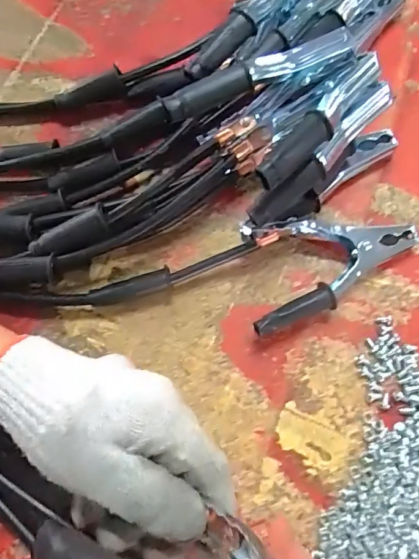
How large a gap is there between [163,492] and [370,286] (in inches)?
8.55

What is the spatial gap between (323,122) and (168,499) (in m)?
0.236

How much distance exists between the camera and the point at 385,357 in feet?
1.112

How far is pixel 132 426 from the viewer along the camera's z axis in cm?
23.2

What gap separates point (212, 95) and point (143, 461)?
8.97 inches

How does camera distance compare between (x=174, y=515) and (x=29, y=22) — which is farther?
(x=29, y=22)

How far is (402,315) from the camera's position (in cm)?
35.0

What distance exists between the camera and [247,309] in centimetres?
35.8

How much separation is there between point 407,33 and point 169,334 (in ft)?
1.204

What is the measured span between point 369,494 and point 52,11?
20.22 inches

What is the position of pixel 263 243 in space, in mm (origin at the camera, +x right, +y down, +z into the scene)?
(42, -29, 348)

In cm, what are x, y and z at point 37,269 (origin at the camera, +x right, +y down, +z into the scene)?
(-12.5, -0.9, 34.2)

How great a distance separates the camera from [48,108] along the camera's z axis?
40.6 cm

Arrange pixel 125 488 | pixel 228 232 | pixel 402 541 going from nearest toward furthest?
pixel 125 488 < pixel 402 541 < pixel 228 232

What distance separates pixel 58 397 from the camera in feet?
0.777

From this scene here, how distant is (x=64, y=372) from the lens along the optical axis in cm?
25.1

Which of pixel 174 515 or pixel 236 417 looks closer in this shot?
pixel 174 515

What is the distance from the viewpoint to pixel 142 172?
0.383m

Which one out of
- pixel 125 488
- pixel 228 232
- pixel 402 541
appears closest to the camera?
pixel 125 488

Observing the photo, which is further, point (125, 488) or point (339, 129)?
point (339, 129)

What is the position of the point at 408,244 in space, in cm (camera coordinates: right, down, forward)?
(15.5, -2.8, 34.5)

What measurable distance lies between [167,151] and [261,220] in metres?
0.122

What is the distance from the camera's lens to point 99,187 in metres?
0.376
